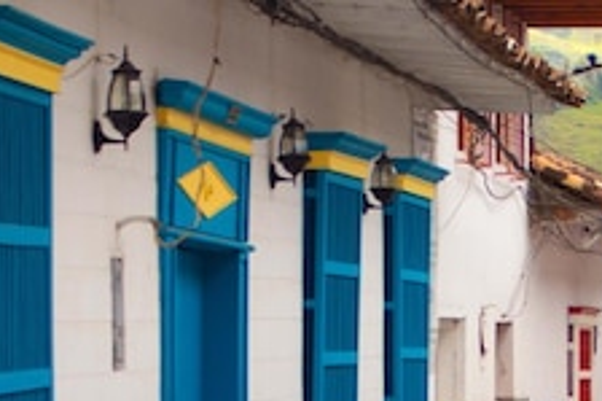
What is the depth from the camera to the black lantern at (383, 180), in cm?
1398.4
